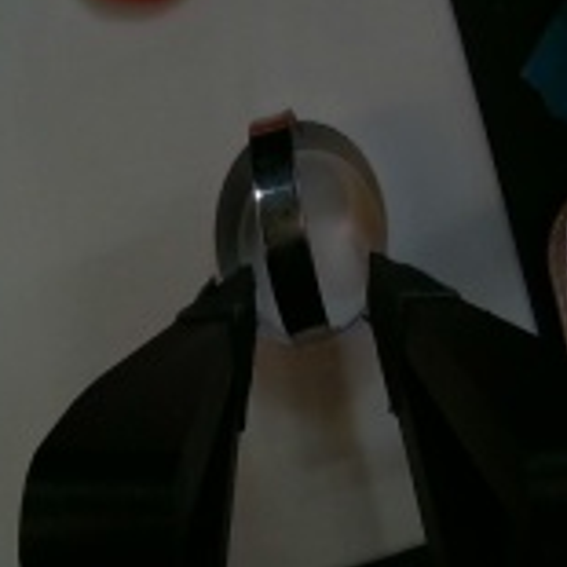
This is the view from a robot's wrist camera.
- closest to lens, the surface at (407, 342) or the surface at (470, 144): The surface at (407, 342).
- the surface at (159, 521) depth from viewpoint: 7.2 cm.
- the surface at (111, 148) z-depth: 23.6 cm.
- range to the surface at (67, 1): 24.3 cm.
